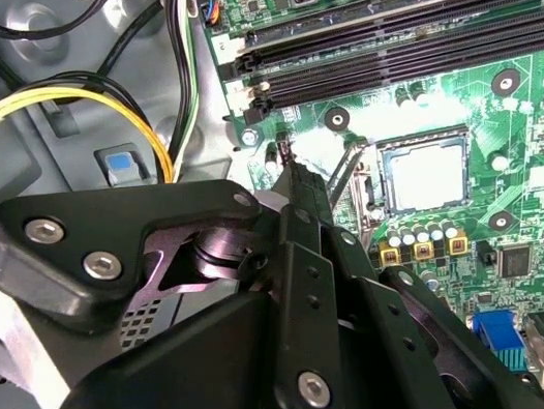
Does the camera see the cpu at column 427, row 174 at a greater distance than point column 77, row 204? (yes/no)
Yes.
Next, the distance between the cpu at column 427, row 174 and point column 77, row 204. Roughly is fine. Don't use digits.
Sixteen centimetres.
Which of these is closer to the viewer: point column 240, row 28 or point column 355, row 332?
Point column 355, row 332.
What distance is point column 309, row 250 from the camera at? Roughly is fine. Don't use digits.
Eleven centimetres.
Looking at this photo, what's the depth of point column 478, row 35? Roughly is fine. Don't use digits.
Seventeen centimetres.
